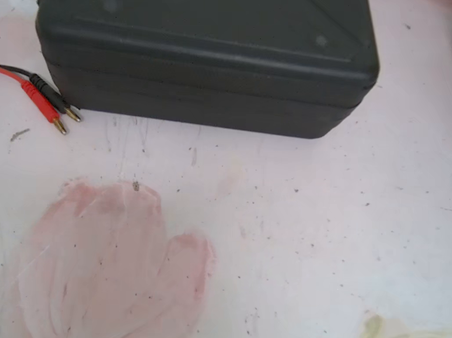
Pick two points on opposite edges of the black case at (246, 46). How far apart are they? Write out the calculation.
Actual span ≈ 17.8 cm
Opposite edges: (41, 46), (375, 46)
Apparent span = 375 - 41 = 334 px
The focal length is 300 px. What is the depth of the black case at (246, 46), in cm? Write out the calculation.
Depth = focal length · actual span / apparent span = 300 · 17.8 / 334 = 16.0 cm
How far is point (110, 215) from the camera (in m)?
0.182
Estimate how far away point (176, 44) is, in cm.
14.8
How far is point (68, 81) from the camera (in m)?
0.169
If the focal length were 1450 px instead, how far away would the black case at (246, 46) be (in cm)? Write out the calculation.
Depth = focal length · actual span / apparent span = 1450 · 17.8 / 334 = 77.3 cm
